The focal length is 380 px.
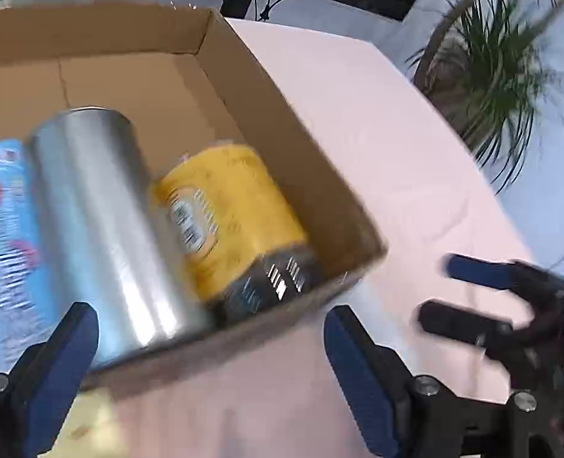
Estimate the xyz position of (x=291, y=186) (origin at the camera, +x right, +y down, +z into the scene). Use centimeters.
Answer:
(0.9, -4.0, 35.1)

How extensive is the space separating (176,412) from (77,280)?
115 mm

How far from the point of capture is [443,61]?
1.152 meters

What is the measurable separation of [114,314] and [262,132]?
0.251 m

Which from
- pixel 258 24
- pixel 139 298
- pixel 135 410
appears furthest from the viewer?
pixel 258 24

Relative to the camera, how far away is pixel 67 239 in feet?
0.593

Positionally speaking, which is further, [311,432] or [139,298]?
[311,432]

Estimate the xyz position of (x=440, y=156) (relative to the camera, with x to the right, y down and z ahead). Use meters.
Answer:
(0.278, -0.118, 0.601)

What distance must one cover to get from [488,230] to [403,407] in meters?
0.578

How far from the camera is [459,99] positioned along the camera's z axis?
43.35 inches

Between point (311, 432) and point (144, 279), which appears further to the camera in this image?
point (311, 432)

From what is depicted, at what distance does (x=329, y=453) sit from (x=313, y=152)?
0.826 ft

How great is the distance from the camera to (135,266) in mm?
182

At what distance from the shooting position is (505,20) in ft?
2.908

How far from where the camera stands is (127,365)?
161 mm

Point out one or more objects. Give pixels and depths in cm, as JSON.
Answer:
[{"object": "cardboard box", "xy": [268, 89], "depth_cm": 34.9}]

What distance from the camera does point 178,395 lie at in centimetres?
23.1

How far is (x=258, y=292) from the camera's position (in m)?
0.211
